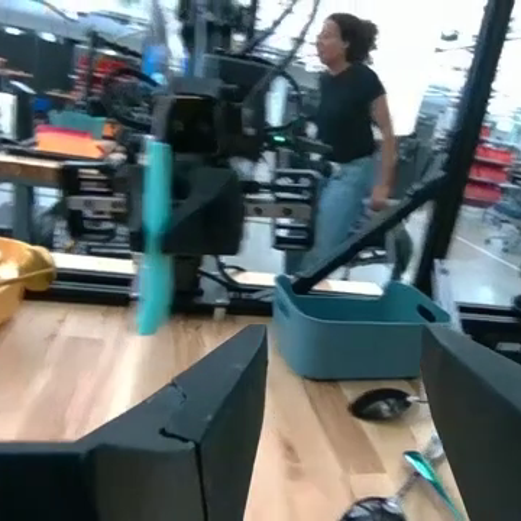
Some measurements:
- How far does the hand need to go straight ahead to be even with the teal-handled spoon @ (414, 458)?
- 23.8 centimeters
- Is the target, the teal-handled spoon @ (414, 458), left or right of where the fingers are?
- Right
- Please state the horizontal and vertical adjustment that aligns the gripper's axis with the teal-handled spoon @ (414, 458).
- Right: 8.5 centimeters, down: 25.1 centimeters
